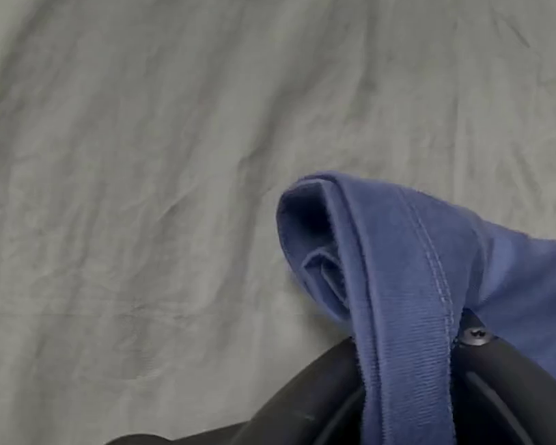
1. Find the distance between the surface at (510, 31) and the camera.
That's 242 mm.
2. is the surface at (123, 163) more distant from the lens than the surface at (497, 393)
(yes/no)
Yes
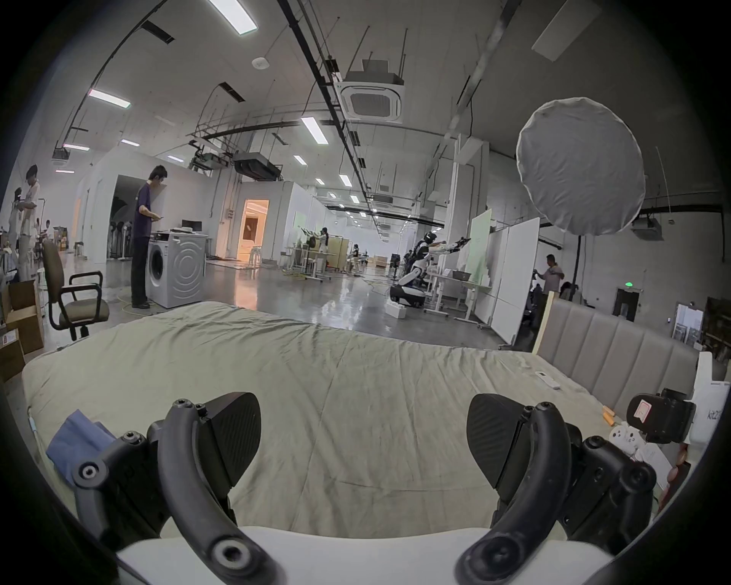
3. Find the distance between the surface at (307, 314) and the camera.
That's 2873 mm.
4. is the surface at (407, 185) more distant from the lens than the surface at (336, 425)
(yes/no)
Yes
